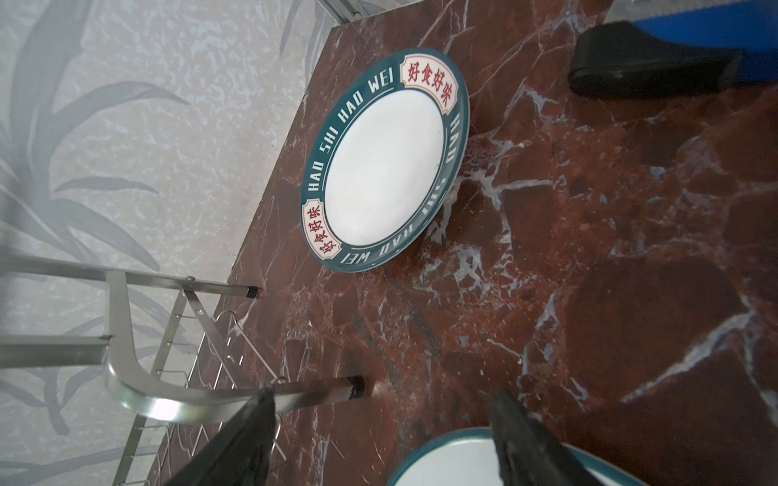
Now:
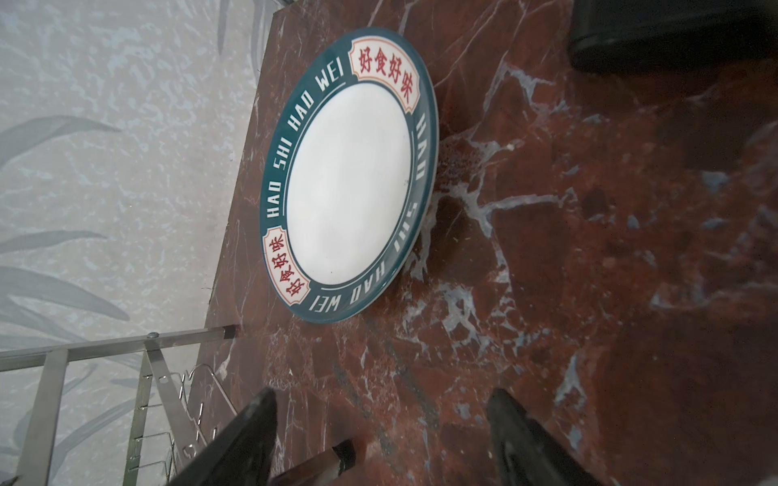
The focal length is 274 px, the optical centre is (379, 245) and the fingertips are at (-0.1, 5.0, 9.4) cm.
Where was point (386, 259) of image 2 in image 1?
[414, 222]
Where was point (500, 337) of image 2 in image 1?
[499, 283]
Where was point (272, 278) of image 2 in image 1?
[307, 239]
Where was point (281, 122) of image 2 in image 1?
[331, 114]
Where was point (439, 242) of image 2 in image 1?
[457, 213]
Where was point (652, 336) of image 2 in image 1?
[608, 276]
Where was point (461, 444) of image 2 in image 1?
[458, 367]
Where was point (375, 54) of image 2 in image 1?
[423, 68]
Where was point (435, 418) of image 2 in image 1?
[439, 349]
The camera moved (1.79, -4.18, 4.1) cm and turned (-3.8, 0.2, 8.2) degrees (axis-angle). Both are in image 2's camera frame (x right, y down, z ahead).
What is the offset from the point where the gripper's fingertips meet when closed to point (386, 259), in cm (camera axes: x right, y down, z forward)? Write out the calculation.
Same point in image 1: (414, 222)
Lens distortion: small
Without the rotation = (414, 222) rotated by (3.8, -0.2, -8.2) degrees = (408, 199)
Parallax in y = 199 - 259 = -60 px
Pixels from centre = 199 - 245 = -46 px
Depth = (focal length · move down - pixels from centre · move ahead) / parallax = (274 · (-4.18) - (-46) · 4.1) / (-60) = (-1145.32 - (-188.6)) / (-60) = -956.72 / (-60) = 15.9 cm
Right of the camera = (x - centre x) · depth / focal length = (386 - 379) · 15.9 / 274 = 0.4 cm
Down from the camera = (y - centre y) · depth / focal length = (259 - 245) · 15.9 / 274 = 0.8 cm
From the fingertips = (right, down, depth) - fingertips = (0.4, 0.8, 15.9) - (-0.1, 5.0, 9.4) = (0.5, -4.2, 6.5) cm
Between the fingers? no
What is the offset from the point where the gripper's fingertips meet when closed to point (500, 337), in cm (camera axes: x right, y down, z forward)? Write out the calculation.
Same point in image 1: (499, 283)
Lens distortion: small
Without the rotation = (499, 283) rotated by (3.8, -0.2, -8.2) degrees = (500, 247)
Parallax in y = 247 - 337 = -90 px
Pixels from centre = 247 - 245 = 2 px
Depth = (focal length · move down - pixels from centre · move ahead) / parallax = (274 · (-4.18) - 2 · 4.1) / (-90) = (-1145.32 - 8.2) / (-90) = -1153.52 / (-90) = 12.8 cm
Right of the camera ≈ 5.7 cm
Down from the camera ≈ 4.1 cm
From the fingertips = (right, down, depth) - fingertips = (5.7, 4.1, 12.8) - (-0.1, 5.0, 9.4) = (5.8, -0.9, 3.4) cm
Between the fingers? no
